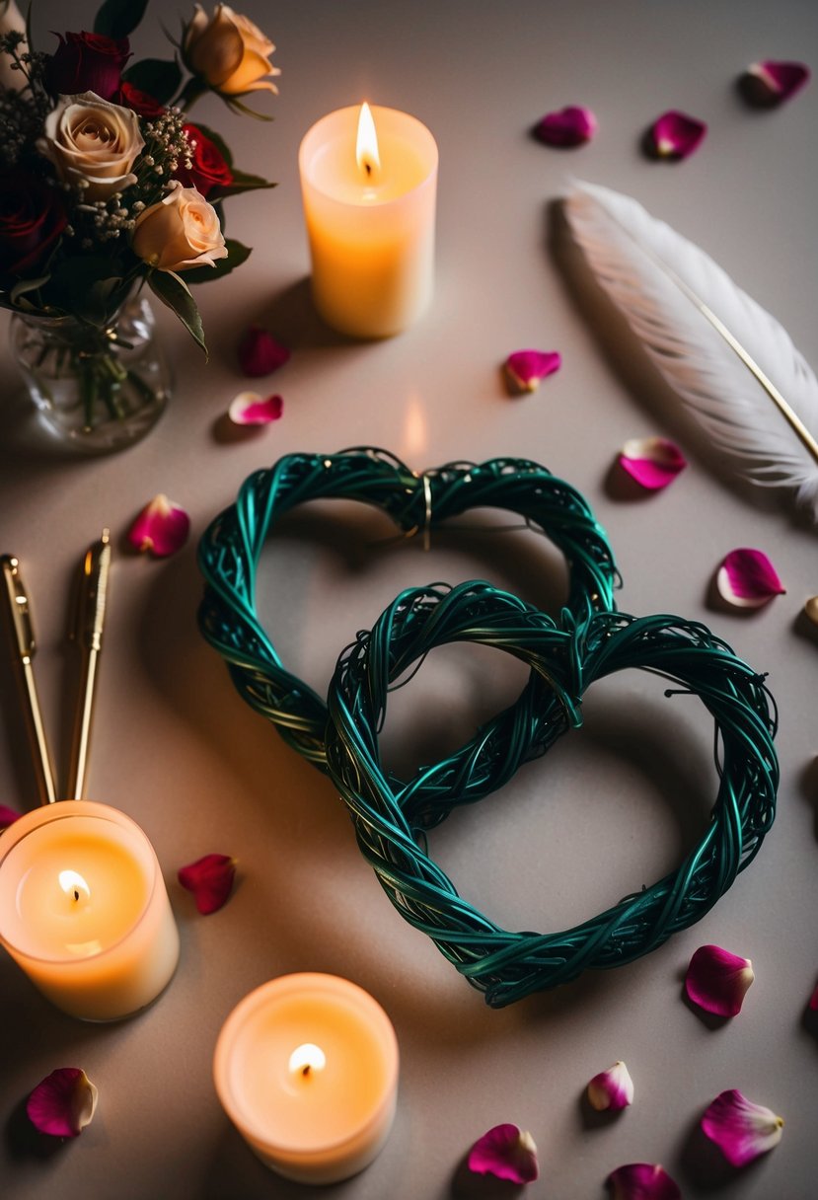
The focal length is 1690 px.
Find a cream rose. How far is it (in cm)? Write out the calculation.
Location: (93, 143)
Edge pixels: (57, 101), (127, 187)
Apparent span = √((127 - 57)² + (187 - 101)²) = 111 px
Real span ≈ 4.7 cm
Distance = focal length · real span / apparent span = 1690 · 4.7 / 111 = 71.6 cm
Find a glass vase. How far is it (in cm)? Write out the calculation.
Location: (94, 376)
Edge pixels: (11, 337), (163, 409)
Apparent span = √((163 - 11)² + (409 - 337)²) = 168 px
Real span ≈ 8.9 cm
Distance = focal length · real span / apparent span = 1690 · 8.9 / 168 = 89.5 cm
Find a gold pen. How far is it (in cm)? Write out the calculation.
Location: (90, 654)
Edge pixels: (76, 798), (105, 529)
Apparent span = √((105 - 76)² + (798 - 529)²) = 271 px
Real span ≈ 13.4 cm
Distance = focal length · real span / apparent span = 1690 · 13.4 / 271 = 83.6 cm
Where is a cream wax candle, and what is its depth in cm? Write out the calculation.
Location: (371, 217)
Edge pixels: (366, 107), (373, 335)
Apparent span = √((373 - 366)² + (335 - 107)²) = 228 px
Real span ≈ 12.2 cm
Distance = focal length · real span / apparent span = 1690 · 12.2 / 228 = 90.4 cm
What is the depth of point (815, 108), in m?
1.006
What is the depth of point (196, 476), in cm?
89.3
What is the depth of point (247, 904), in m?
0.785
